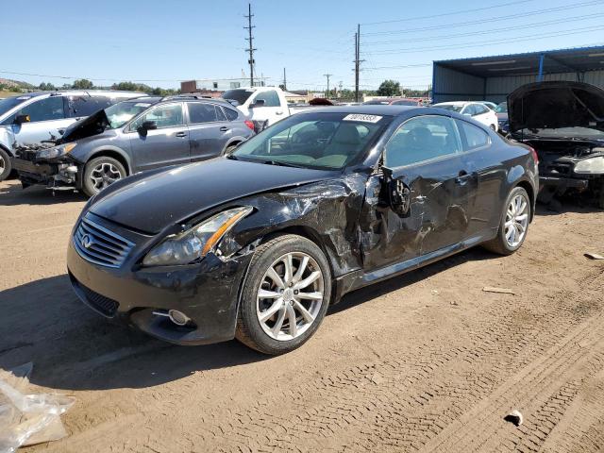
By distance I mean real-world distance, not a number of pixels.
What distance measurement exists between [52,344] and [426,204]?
2.96 meters

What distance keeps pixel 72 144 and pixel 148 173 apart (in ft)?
16.1

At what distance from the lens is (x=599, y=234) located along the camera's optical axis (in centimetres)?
628

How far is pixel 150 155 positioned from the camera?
29.2 ft

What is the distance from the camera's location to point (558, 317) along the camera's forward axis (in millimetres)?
3920

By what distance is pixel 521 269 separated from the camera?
5.00 metres

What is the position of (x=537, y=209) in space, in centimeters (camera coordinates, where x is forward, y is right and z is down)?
(782, 365, -27)

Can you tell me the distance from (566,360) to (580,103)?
548 centimetres

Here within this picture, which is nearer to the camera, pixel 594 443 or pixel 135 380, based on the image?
pixel 594 443

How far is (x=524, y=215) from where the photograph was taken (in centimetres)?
550

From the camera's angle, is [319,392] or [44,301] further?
[44,301]

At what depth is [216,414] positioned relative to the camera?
8.95ft

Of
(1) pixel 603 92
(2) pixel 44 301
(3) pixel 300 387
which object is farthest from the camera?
(1) pixel 603 92

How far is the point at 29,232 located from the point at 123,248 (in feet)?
13.7

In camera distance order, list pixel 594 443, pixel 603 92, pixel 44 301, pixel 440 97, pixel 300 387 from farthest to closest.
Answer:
pixel 440 97 → pixel 603 92 → pixel 44 301 → pixel 300 387 → pixel 594 443

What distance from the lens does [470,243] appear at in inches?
187

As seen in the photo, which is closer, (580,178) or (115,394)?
(115,394)

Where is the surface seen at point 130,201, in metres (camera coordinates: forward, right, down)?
(3.45, -1.17, -0.17)

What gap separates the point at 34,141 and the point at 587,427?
36.0ft

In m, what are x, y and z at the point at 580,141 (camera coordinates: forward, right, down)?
(7.45, 4.13, -1.26)

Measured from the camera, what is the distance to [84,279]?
325cm

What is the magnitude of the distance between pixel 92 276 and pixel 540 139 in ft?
23.3

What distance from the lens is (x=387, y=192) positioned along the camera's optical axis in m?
3.76
